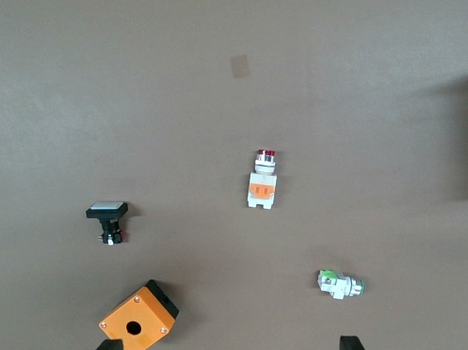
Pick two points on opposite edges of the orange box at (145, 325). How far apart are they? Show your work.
Real size ≈ 7.2 cm
Edges: (125, 301), (157, 340)
Size in pixels = √((157 - 125)² + (340 - 301)²) = 50 px
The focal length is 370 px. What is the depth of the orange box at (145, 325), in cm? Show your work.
Depth = focal length × real size / size in pixels = 370 × 7.2 / 50 = 53.3 cm
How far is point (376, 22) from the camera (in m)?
0.493
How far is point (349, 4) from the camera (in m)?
0.490
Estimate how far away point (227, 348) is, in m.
0.590
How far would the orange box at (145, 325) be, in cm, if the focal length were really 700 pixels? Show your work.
Depth = focal length × real size / size in pixels = 700 × 7.2 / 50 = 100.8 cm
